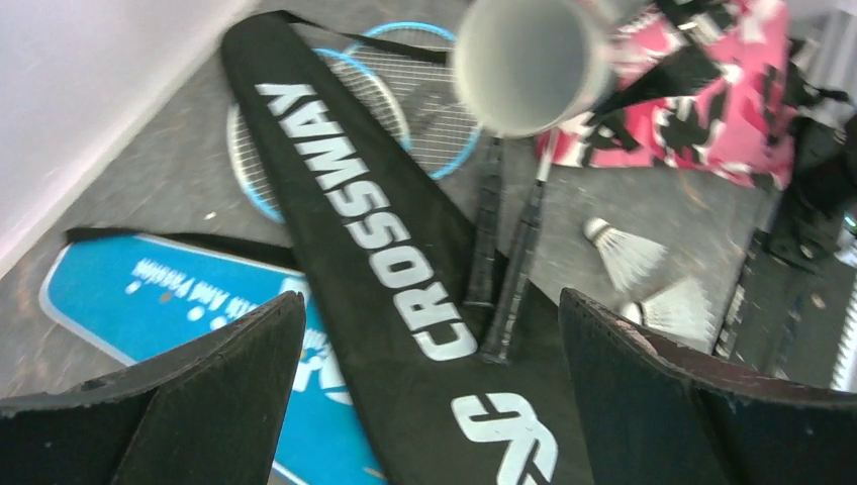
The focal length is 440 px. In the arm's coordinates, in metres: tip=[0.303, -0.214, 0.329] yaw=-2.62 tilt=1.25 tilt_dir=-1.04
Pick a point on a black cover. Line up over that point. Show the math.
Black cover: pixel (411, 383)
Going straight down, the gripper lands at: (440, 370)
Offset right in the image ≈ -0.027 m
Offset up in the image ≈ -0.012 m
Image right, in the arm's axes = (cos(yaw), sin(yaw)) = (cos(-2.62), sin(-2.62)) = (-0.867, -0.498)
Image up, in the arm's axes = (-sin(yaw), cos(yaw)) = (0.498, -0.867)
Move = offset right × image right + offset up × image up = -0.027 × (-0.867, -0.498) + (-0.012) × (0.498, -0.867) = (0.017, 0.024) m
Target = tip + move = (0.303, -0.214) + (0.017, 0.024) = (0.320, -0.190) m
Distance to move = √(0.017² + 0.024²) = 0.029 m
Lined up before moving (within 0.02 m)? 0.029 ≥ 0.02, so no
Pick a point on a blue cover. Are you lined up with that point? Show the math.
Blue cover: pixel (140, 292)
Going straight down, the gripper lands at: (440, 370)
Offset right in the image ≈ -0.303 m
Offset up in the image ≈ 0.075 m
Image right, in the arm's axes = (cos(yaw), sin(yaw)) = (cos(-2.62), sin(-2.62)) = (-0.867, -0.498)
Image up, in the arm's axes = (-sin(yaw), cos(yaw)) = (0.498, -0.867)
Move = offset right × image right + offset up × image up = -0.303 × (-0.867, -0.498) + 0.075 × (0.498, -0.867) = (0.300, 0.086) m
Target = tip + move = (0.303, -0.214) + (0.300, 0.086) = (0.603, -0.128) m
Distance to move = √(0.300² + 0.086²) = 0.312 m
Lined up (within 0.02 m)? 0.312 ≥ 0.02, so no
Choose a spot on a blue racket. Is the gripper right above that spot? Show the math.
Blue racket: pixel (445, 126)
Going straight down, the gripper lands at: (440, 370)
Offset right in the image ≈ 0.008 m
Offset up in the image ≈ 0.288 m
Image right, in the arm's axes = (cos(yaw), sin(yaw)) = (cos(-2.62), sin(-2.62)) = (-0.867, -0.498)
Image up, in the arm's axes = (-sin(yaw), cos(yaw)) = (0.498, -0.867)
Move = offset right × image right + offset up × image up = 0.008 × (-0.867, -0.498) + 0.288 × (0.498, -0.867) = (0.136, -0.254) m
Target = tip + move = (0.303, -0.214) + (0.136, -0.254) = (0.439, -0.468) m
Distance to move = √(0.136² + (-0.254)²) = 0.288 m
Lined up (within 0.02 m)? 0.288 ≥ 0.02, so no
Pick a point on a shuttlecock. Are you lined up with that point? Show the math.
Shuttlecock: pixel (632, 255)
Going straight down, the gripper lands at: (440, 370)
Offset right in the image ≈ 0.215 m
Offset up in the image ≈ 0.125 m
Image right, in the arm's axes = (cos(yaw), sin(yaw)) = (cos(-2.62), sin(-2.62)) = (-0.867, -0.498)
Image up, in the arm's axes = (-sin(yaw), cos(yaw)) = (0.498, -0.867)
Move = offset right × image right + offset up × image up = 0.215 × (-0.867, -0.498) + 0.125 × (0.498, -0.867) = (-0.124, -0.215) m
Target = tip + move = (0.303, -0.214) + (-0.124, -0.215) = (0.179, -0.429) m
Distance to move = √((-0.124)² + (-0.215)²) = 0.248 m
Lined up (within 0.02 m)? 0.248 ≥ 0.02, so no
